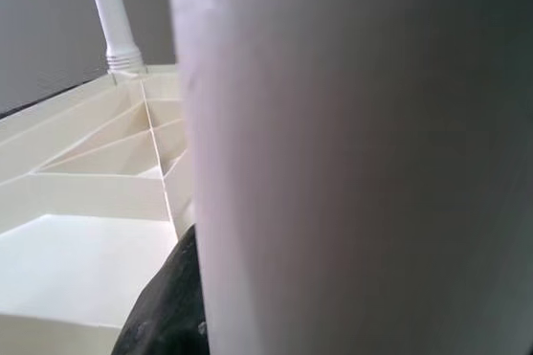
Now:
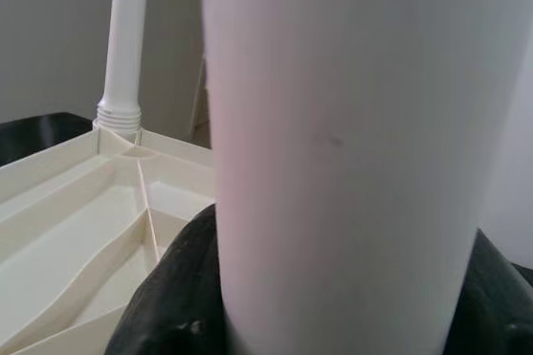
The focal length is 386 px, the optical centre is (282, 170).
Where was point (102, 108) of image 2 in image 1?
[109, 55]
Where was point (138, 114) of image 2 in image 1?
[138, 53]
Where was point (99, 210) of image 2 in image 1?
[116, 113]
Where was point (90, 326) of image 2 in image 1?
[102, 150]
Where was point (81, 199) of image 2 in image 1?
[103, 109]
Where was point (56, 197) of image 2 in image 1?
[86, 110]
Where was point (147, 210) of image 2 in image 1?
[144, 101]
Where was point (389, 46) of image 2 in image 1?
out of view
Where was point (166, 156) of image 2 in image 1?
[164, 74]
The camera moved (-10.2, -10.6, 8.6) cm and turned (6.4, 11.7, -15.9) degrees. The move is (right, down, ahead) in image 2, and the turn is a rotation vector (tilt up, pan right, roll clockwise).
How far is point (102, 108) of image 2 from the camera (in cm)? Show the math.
In image 1: (109, 55)
Lens distortion: small
Without the rotation = (109, 55) rotated by (-6.4, -11.7, 15.9) degrees = (50, 33)
Parallax in y = 33 - 108 = -75 px
Pixels from centre = 33 - 170 = -137 px
Depth = (focal length · move down - pixels from centre · move ahead) / parallax = (386 · (-10.6) - (-137) · 8.6) / (-75) = (-4091.6 - (-1178.2)) / (-75) = -2913.4 / (-75) = 38.8 cm
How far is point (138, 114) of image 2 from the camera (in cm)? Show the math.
In image 1: (138, 53)
Lens distortion: small
Without the rotation = (138, 53) rotated by (-6.4, -11.7, 15.9) degrees = (83, 42)
Parallax in y = 42 - 114 = -72 px
Pixels from centre = 42 - 170 = -128 px
Depth = (focal length · move down - pixels from centre · move ahead) / parallax = (386 · (-10.6) - (-128) · 8.6) / (-72) = (-4091.6 - (-1100.8)) / (-72) = -2990.8 / (-72) = 41.5 cm
